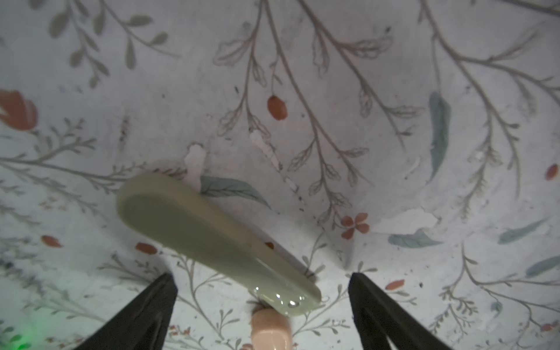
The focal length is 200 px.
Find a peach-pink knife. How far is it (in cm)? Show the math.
Location: (271, 330)
Edges: (250, 325), (290, 325)
Size in pixels = 290 - 250 = 40 px
Physical size ≈ 2.2 cm
Depth = focal length · physical size / size in pixels = 200 · 2.2 / 40 = 11.0 cm
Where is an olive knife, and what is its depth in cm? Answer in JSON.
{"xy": [212, 236], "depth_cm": 7.5}
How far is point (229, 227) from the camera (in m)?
0.077
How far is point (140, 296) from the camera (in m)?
0.077
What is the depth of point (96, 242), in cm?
8.2
